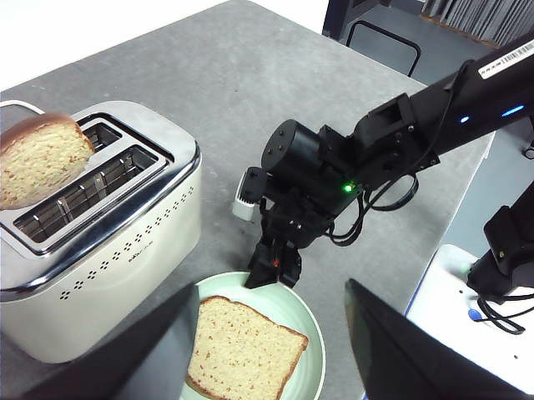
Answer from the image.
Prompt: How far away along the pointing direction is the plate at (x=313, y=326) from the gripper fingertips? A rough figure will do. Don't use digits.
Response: Twenty-seven centimetres.

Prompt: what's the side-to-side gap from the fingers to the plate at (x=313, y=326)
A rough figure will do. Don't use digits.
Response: Right five centimetres.

